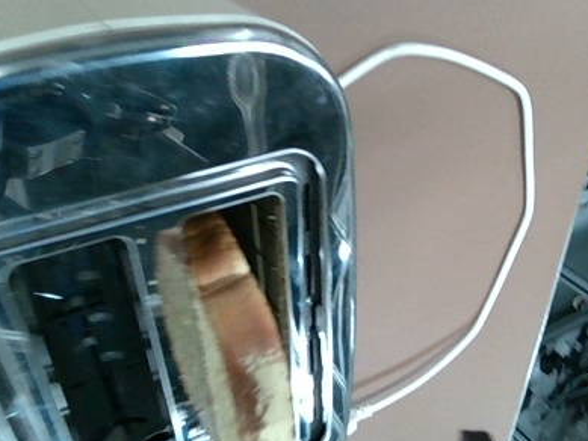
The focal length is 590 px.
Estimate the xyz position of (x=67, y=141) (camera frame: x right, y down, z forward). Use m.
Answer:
(-0.061, -0.021, 0.163)

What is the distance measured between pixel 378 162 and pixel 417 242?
0.339ft

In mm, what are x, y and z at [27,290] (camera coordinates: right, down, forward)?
(-81, 22, 185)

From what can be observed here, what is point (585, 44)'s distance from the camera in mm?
509

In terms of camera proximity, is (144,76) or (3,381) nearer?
(144,76)

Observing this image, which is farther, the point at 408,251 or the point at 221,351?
the point at 408,251

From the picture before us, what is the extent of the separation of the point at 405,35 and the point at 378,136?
0.077m

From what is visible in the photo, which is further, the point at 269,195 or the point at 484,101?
the point at 484,101

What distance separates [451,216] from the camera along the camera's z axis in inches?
21.07

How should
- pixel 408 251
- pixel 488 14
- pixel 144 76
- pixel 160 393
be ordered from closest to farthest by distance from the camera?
pixel 144 76 → pixel 160 393 → pixel 488 14 → pixel 408 251

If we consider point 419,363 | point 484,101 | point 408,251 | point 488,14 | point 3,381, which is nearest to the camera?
point 3,381

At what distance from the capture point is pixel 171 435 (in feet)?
0.811

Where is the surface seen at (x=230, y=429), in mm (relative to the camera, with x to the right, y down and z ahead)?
(-21, 70, 195)

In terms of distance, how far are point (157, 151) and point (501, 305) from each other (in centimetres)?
55.5

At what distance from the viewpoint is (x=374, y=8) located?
0.397m

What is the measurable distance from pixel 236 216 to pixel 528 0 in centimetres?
35.5

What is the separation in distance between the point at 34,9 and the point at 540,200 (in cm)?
52.5

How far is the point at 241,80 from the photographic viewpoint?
0.586 feet

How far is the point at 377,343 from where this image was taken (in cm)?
57.1

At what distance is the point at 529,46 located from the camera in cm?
47.9

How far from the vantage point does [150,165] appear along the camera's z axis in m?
0.177

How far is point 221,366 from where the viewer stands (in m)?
0.182

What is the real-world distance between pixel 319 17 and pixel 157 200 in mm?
244
